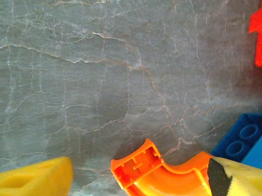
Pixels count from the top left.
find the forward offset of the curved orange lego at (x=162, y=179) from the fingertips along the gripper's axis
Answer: 14 millimetres
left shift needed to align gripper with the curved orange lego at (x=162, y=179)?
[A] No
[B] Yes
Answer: A
